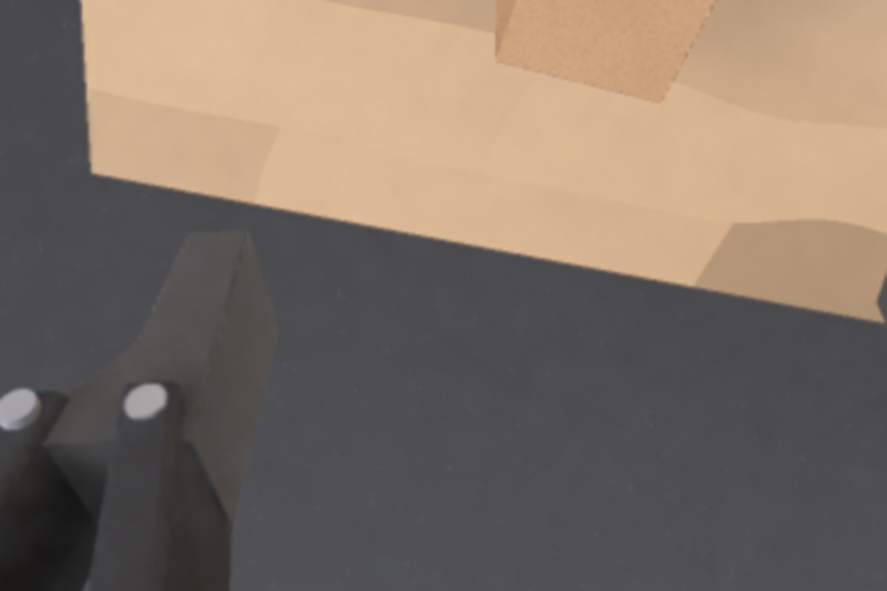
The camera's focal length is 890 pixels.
### Determine the axial distance between the fingertips and point (x=684, y=261). Measure in centimetres. Roughly is fine. Spell it out.
sixteen centimetres

### Figure out whether point (x=684, y=261) lies left or right of the hand.
right

